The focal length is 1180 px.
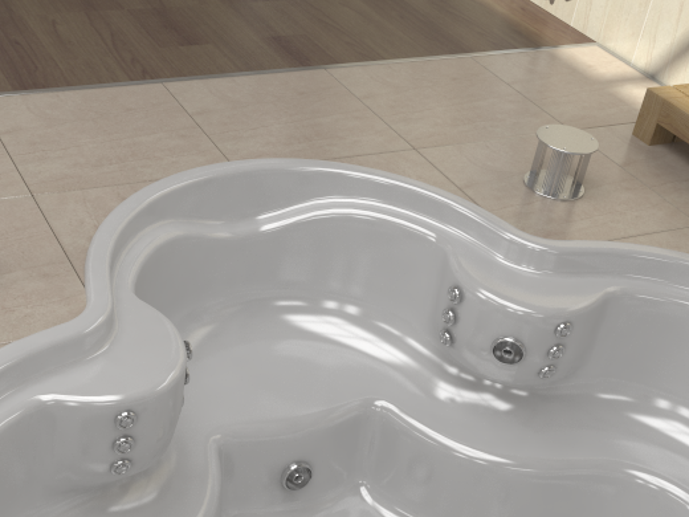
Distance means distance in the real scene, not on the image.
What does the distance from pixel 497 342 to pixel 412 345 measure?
0.32 m

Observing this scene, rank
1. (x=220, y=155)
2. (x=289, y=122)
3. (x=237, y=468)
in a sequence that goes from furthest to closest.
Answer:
1. (x=289, y=122)
2. (x=220, y=155)
3. (x=237, y=468)

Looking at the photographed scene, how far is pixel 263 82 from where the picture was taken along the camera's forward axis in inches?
127

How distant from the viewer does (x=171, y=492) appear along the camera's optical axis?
2.40 m

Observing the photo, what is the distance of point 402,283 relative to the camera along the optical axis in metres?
2.87

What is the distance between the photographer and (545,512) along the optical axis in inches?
108

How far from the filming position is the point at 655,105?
321 centimetres

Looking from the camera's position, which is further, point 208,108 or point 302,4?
point 302,4

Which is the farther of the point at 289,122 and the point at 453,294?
the point at 289,122

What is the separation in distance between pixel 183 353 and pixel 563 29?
2175mm

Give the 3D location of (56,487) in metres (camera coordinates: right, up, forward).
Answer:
(-0.55, -0.43, 2.19)

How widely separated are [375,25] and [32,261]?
1.72m

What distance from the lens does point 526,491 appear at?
8.87ft

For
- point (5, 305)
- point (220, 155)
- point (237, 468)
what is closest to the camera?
point (5, 305)

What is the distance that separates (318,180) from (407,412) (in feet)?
1.93

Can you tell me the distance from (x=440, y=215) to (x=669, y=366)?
2.06ft

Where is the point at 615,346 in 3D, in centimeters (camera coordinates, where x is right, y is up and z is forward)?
(62, -20, 278)

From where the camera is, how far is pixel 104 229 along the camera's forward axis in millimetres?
2430

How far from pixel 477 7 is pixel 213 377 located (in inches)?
72.2

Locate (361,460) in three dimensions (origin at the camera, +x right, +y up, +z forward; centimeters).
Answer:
(4, -48, 283)

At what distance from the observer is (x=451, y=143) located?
3.08 meters

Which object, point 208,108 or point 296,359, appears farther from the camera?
point 208,108

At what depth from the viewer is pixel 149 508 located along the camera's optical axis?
234cm
